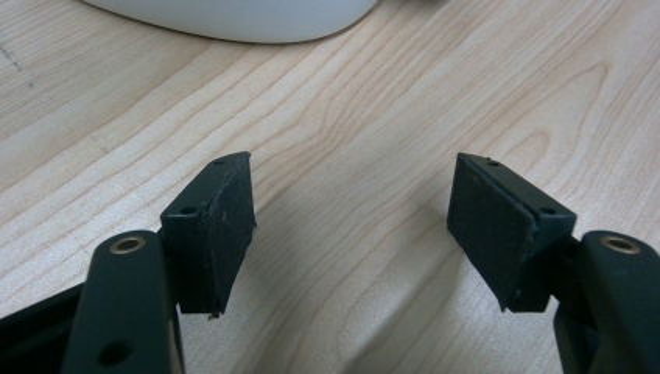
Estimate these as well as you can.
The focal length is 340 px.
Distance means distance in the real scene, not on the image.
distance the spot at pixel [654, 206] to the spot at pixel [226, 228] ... 13.3 cm
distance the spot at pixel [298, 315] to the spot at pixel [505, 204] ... 6.1 cm
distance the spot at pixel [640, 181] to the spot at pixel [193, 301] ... 14.3 cm
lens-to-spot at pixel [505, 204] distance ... 7.0 cm
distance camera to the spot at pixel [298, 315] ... 9.4 cm
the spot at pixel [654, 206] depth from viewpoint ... 10.9 cm
